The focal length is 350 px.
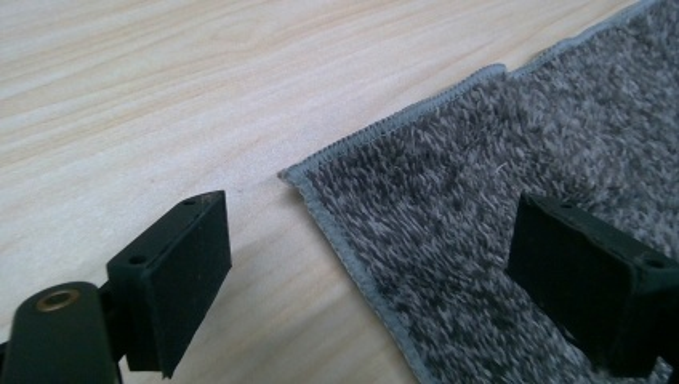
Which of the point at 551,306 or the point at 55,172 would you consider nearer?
the point at 551,306

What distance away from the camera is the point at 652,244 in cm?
12.4

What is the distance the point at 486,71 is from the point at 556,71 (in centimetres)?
4.2

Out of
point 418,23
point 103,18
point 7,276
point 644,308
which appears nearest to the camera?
point 644,308

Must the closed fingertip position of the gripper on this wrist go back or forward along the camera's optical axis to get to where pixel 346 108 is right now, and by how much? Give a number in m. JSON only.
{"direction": "forward", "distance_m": 0.028}

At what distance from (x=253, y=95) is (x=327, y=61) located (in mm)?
36

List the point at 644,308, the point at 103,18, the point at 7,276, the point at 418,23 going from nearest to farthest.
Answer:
the point at 644,308 < the point at 7,276 < the point at 103,18 < the point at 418,23

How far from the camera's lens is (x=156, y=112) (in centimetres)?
12.8

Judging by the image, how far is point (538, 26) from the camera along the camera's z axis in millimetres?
177

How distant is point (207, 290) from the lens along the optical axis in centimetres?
8.3

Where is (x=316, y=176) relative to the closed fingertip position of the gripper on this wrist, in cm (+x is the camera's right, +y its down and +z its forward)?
(-1.8, -1.3, 1.0)

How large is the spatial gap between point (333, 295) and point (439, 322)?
0.036 m

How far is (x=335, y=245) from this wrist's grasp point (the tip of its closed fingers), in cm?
1.7

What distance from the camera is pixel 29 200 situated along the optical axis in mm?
111

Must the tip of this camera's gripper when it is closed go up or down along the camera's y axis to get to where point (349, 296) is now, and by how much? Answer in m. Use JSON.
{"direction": "down", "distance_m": 0.027}

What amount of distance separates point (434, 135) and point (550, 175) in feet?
0.156

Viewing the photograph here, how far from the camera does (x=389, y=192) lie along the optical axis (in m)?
0.128

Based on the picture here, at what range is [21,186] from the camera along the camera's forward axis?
4.42 inches

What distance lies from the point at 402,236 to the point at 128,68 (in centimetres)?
12.2

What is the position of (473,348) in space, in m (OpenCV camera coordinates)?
(0.044, 0.051, 0.113)

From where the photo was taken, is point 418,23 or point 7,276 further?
point 418,23

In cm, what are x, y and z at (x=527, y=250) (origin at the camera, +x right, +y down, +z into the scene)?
(4.7, 1.5, 8.7)

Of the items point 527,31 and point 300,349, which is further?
point 527,31

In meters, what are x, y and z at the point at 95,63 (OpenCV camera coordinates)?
(-0.094, -0.050, 0.132)

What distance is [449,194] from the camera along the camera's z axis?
0.428 feet

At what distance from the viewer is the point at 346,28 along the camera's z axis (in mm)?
157
